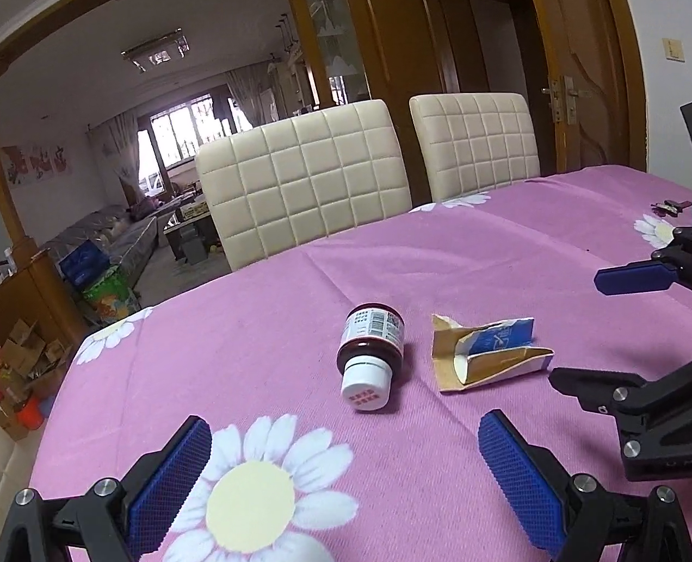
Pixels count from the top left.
Where along the depth axis is the dark brown bottle at pixel [371, 351], counting from the camera? Report lengths in mm.
Answer: 207
So how far away from us is the purple tablecloth at pixel [454, 256] in this picture? Report lengths in mm.
Answer: 373
Looking at this photo, would you say the spot at [148, 413] is nearer to the camera than the spot at [193, 539]? (Y/N)
Answer: N
what is distance between the spot at [162, 89] and the dark brown bottle at pixel [371, 351]
Report lengths in mm.
Answer: 5854
depth from camera for the spot at [113, 143]
Report lengths in mm.
Answer: 4245
